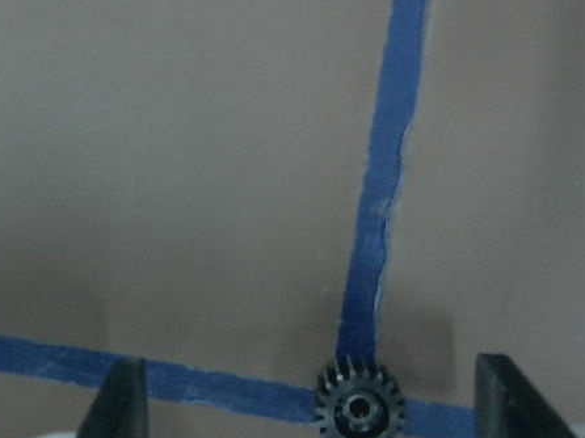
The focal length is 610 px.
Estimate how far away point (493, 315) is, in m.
0.15
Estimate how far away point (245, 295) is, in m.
0.16
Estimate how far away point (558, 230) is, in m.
0.15
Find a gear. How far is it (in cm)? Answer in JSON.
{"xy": [360, 404], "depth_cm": 15.0}
